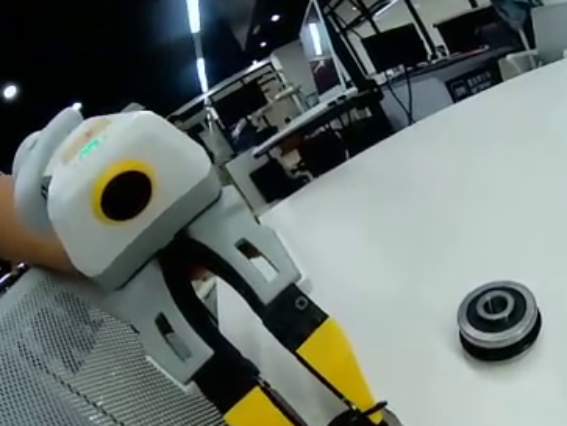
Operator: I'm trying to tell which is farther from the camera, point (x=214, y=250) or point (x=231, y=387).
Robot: Point (x=214, y=250).
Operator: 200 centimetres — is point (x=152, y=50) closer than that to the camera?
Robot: No.
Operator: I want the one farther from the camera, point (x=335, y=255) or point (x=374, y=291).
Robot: Point (x=335, y=255).
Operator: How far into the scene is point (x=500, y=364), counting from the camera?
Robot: About 11.6 centimetres.
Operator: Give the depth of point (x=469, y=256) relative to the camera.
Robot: About 19.8 centimetres.
